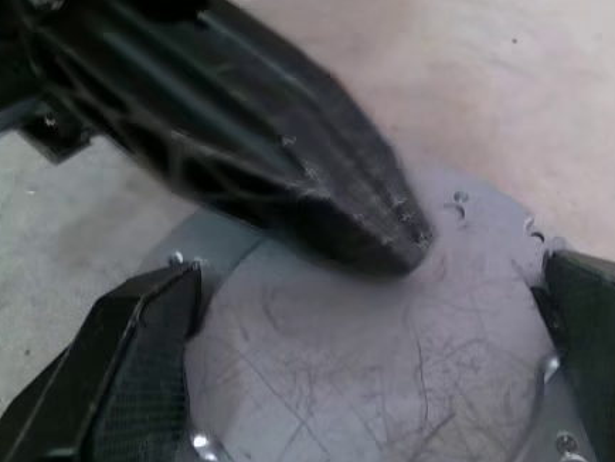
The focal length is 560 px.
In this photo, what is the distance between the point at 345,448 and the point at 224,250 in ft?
0.143

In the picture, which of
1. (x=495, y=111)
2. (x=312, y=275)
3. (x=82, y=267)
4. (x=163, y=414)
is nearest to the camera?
(x=163, y=414)

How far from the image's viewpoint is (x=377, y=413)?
0.085 meters

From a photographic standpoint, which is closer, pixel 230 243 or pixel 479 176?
pixel 230 243

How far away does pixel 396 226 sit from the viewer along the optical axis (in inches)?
3.46

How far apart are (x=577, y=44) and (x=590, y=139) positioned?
0.142 ft

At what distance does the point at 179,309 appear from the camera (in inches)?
3.58

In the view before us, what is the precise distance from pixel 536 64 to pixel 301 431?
14.9 cm

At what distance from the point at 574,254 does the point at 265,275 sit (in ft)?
0.181

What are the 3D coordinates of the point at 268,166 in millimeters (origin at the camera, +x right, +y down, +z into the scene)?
(-6, -10, 83)

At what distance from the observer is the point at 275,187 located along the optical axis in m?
0.084

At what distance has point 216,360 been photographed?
92mm

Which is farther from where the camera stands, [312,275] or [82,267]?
[82,267]

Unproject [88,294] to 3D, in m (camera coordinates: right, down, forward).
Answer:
(-0.053, 0.015, 0.136)

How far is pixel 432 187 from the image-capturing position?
0.374ft

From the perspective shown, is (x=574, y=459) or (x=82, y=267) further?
(x=82, y=267)

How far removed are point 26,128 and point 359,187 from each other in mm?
73

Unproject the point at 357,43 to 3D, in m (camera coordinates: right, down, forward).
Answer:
(0.017, -0.063, 0.186)

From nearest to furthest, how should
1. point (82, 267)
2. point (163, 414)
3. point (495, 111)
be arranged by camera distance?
point (163, 414), point (82, 267), point (495, 111)

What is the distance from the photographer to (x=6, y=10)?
10.0 cm

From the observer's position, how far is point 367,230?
86 millimetres

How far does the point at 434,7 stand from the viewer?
0.196 m

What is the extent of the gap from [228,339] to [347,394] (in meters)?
0.022
